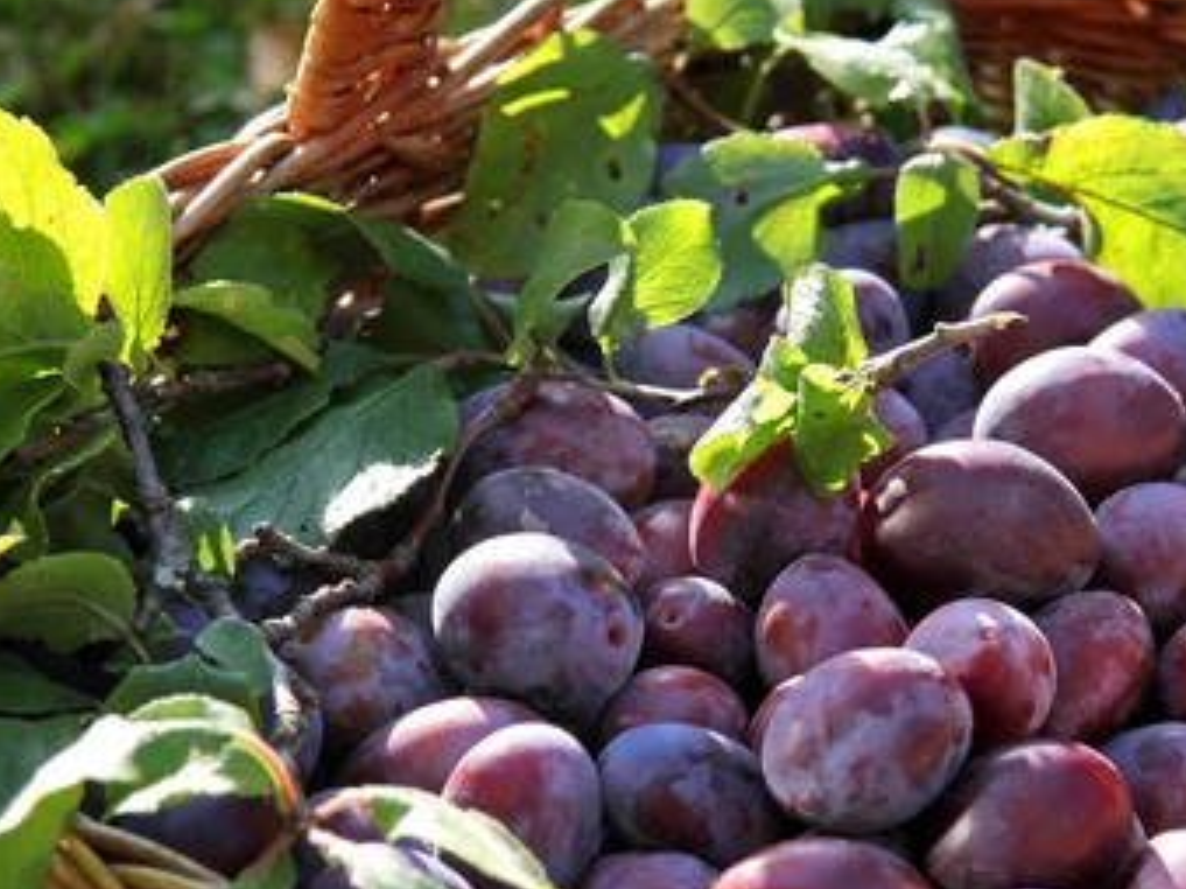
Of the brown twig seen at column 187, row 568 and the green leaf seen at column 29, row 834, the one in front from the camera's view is the green leaf.
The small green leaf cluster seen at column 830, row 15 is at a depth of 92.5 centimetres.
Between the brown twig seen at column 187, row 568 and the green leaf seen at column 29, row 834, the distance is 10.4 centimetres.
